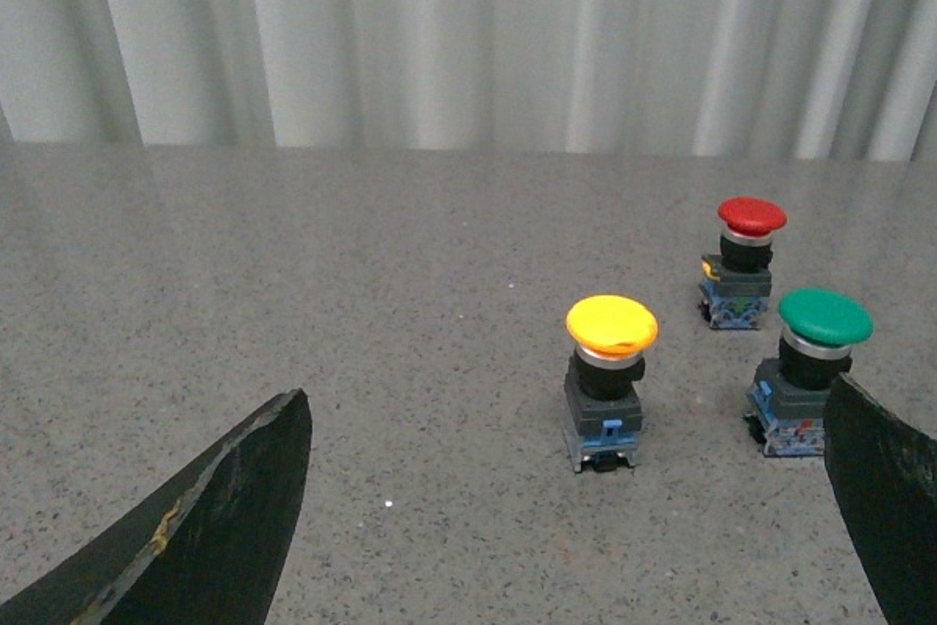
For alignment with the yellow cap @ (612,325), is a left correction of the hand required?
Answer: No
Along the tool's pointing axis, how far past the tip is the yellow cap @ (612,325), in centimetres? A rough figure will do.
Answer: 14 cm
